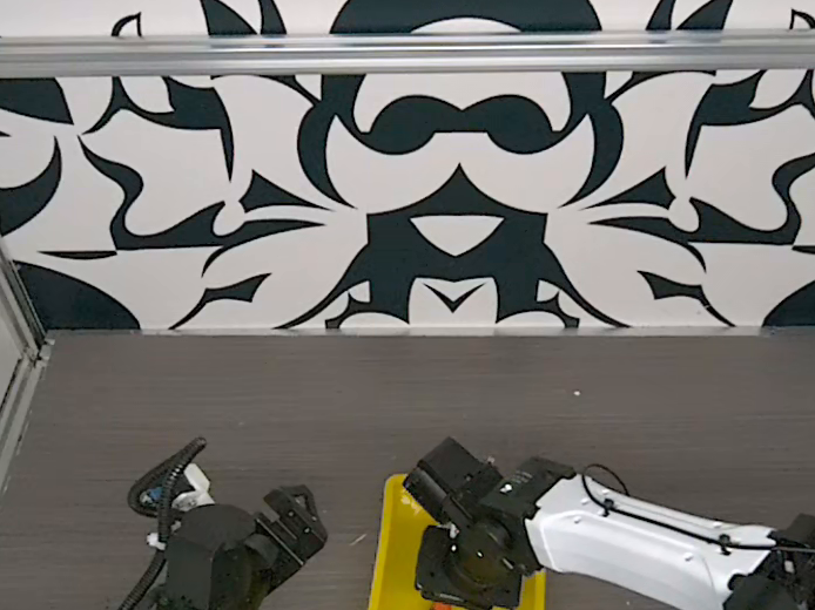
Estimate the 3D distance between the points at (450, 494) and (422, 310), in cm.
53.8
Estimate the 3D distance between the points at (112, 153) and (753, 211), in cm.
80.0
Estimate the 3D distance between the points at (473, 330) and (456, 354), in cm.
4.2
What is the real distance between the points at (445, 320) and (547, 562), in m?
0.64
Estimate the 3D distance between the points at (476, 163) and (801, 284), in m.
0.49
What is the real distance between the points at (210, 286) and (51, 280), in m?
0.21
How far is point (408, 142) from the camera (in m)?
1.06
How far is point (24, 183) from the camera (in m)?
1.10
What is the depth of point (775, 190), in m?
1.12
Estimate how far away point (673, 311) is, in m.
1.26
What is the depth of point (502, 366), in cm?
127.0
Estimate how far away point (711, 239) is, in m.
1.17
